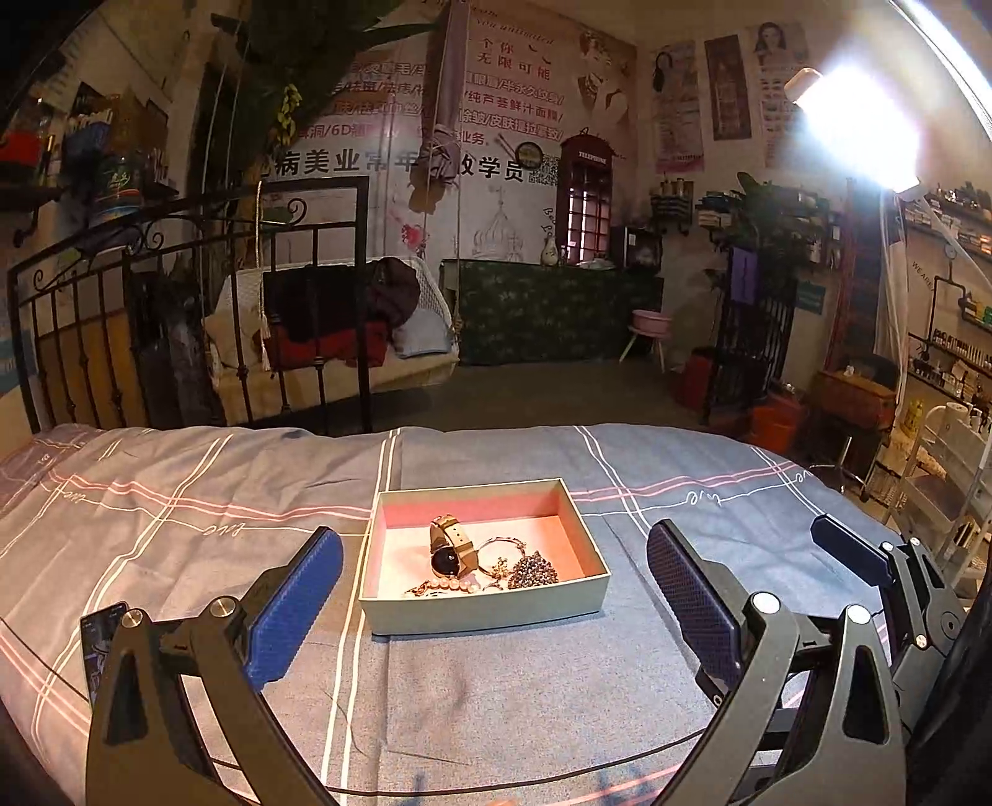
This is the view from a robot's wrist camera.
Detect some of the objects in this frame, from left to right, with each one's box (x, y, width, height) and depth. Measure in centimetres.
1. gold watch: [430, 515, 49, 63]; 35.2 cm
2. gold bracelet: [477, 536, 50, 47]; 34.1 cm
3. pink stool: [619, 309, 52, 64]; 274.0 cm
4. green potted plant: [724, 172, 102, 122]; 182.7 cm
5. orange bucket: [746, 405, 52, 50]; 174.9 cm
6. orange bucket: [766, 392, 40, 33]; 178.2 cm

